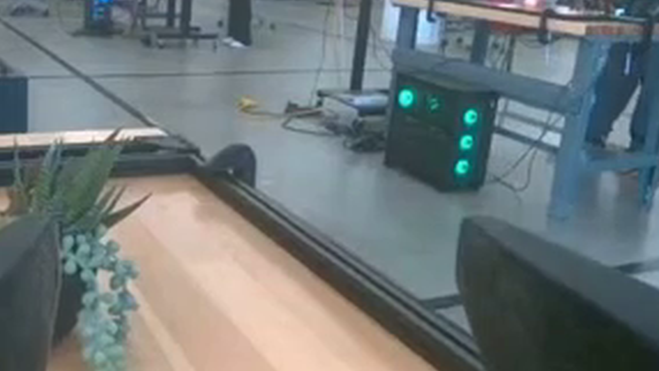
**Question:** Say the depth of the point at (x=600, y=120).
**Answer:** About 285.7 cm

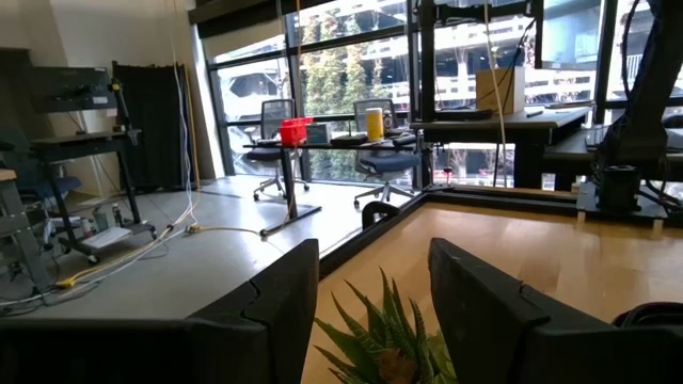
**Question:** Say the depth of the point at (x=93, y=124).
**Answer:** About 300.5 cm

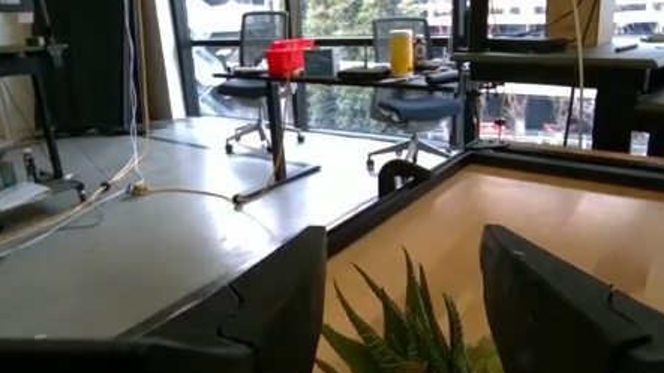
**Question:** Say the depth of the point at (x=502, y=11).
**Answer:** About 285.8 cm

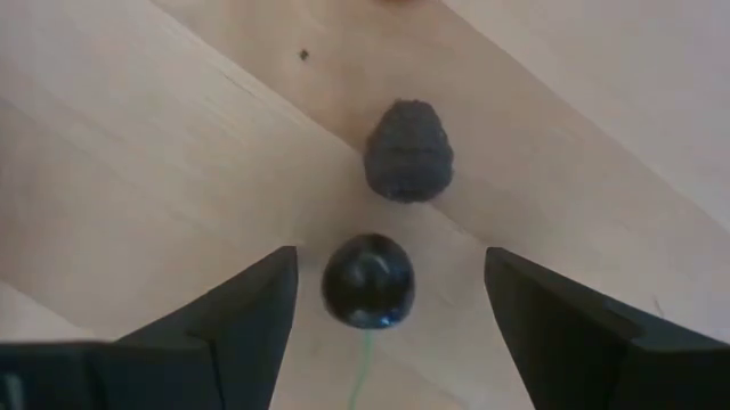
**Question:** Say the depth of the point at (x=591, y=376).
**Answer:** About 6.2 cm

